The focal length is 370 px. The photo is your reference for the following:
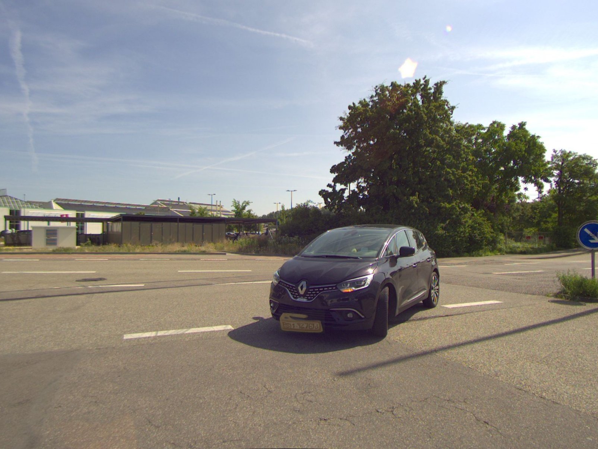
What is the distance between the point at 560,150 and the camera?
37418mm

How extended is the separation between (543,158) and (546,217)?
18.4ft

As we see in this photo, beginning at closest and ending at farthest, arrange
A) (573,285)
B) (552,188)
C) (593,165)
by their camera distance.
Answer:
(573,285) < (593,165) < (552,188)

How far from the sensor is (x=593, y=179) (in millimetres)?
35276

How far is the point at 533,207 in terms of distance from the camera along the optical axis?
210ft

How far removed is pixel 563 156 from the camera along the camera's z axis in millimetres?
36615

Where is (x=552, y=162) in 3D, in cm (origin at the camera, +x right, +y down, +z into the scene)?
(2785, -624, 3896)

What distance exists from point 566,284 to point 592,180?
36.1m

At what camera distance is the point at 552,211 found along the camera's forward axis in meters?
38.9

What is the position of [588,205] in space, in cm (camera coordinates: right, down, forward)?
(3177, -193, 3923)

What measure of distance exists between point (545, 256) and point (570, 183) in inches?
1061

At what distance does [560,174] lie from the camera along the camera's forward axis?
3810cm

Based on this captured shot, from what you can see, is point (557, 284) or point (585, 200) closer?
point (557, 284)

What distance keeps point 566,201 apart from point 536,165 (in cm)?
488

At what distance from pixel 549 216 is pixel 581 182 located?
13.2ft

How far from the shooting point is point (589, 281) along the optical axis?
835 centimetres

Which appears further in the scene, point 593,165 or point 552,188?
point 552,188

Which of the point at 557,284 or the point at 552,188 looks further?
the point at 552,188

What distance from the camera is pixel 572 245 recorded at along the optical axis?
30887 millimetres

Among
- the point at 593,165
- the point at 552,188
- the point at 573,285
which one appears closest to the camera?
the point at 573,285

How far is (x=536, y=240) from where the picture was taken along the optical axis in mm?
33296

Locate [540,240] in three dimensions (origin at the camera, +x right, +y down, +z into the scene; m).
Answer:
(22.41, 1.39, 32.93)

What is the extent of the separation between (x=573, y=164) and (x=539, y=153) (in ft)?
18.3
